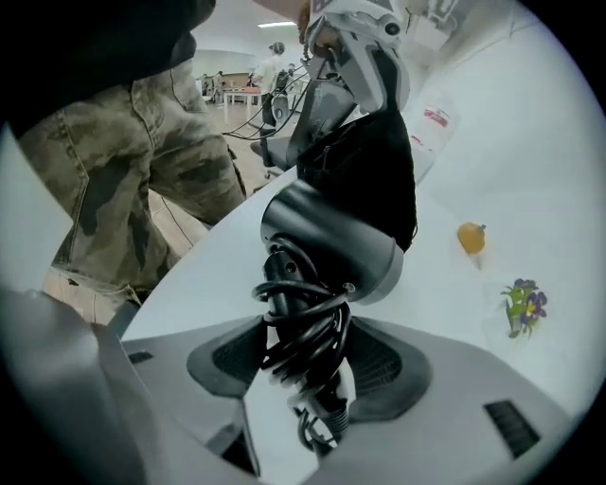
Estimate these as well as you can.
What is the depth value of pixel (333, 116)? Looks like 75.9 cm.
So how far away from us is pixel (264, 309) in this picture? Looks like 12.6 cm.
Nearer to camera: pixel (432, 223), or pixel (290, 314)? Pixel (290, 314) is closer.
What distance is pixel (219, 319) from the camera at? Maybe 11.1 cm.
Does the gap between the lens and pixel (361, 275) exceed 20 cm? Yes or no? no
